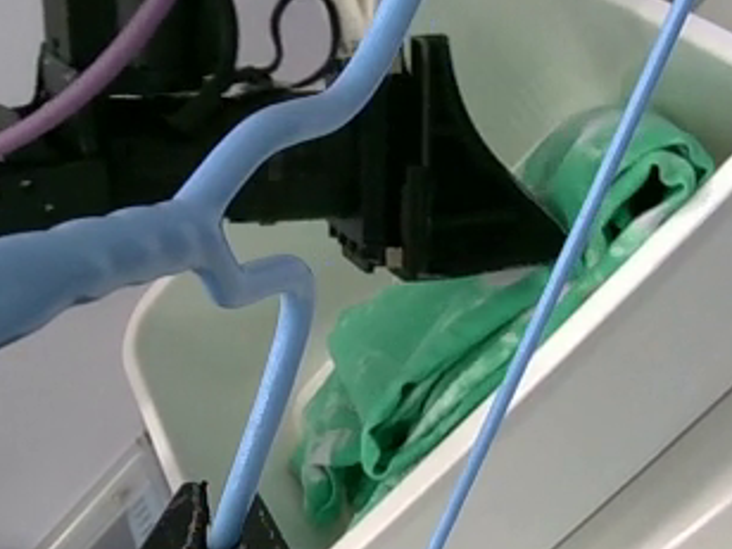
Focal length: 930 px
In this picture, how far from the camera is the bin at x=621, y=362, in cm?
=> Around 43 centimeters
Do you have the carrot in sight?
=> No
